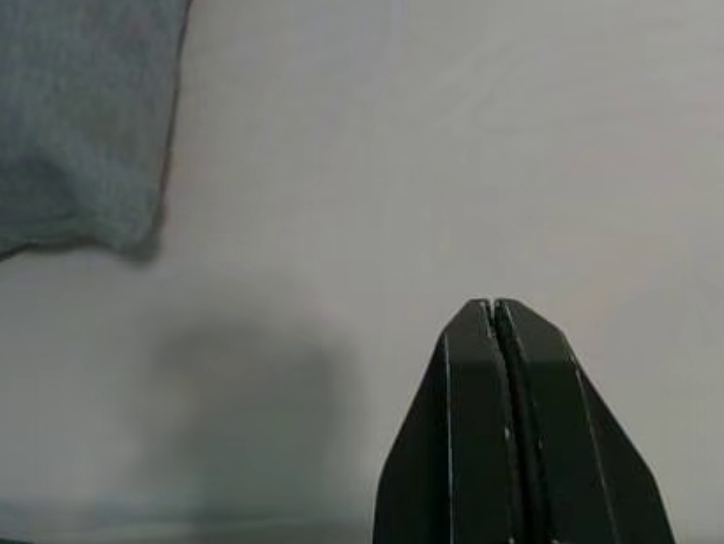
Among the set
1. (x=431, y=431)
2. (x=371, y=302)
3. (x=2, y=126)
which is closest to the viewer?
(x=431, y=431)

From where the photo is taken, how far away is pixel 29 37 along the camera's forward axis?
29.3 cm

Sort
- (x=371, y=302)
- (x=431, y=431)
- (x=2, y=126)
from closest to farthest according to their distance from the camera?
(x=431, y=431) → (x=2, y=126) → (x=371, y=302)

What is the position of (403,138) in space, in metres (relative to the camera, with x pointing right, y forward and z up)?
(0.022, 0.368, 0.068)

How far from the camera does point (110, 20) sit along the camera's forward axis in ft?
1.040

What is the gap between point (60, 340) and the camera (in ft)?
1.223

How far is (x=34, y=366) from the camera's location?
1.225 feet

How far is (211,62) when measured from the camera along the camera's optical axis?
402mm

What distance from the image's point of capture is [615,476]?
2.88 inches

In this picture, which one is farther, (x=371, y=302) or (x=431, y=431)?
(x=371, y=302)

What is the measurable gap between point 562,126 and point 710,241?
0.092 m

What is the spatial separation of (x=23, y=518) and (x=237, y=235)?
169 millimetres

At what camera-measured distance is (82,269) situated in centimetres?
37.8

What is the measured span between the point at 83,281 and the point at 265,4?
182 millimetres

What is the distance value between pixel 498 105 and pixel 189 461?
22.9 cm

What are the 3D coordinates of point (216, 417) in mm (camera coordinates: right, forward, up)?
(-66, 345, -67)

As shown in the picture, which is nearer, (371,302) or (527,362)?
(527,362)

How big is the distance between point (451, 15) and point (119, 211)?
0.695ft

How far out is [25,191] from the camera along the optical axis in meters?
0.295

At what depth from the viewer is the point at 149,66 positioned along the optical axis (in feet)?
1.085

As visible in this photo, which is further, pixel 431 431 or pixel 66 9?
pixel 66 9

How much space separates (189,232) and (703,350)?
0.822 feet

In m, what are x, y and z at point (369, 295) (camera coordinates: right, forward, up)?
(0.005, 0.346, -0.011)
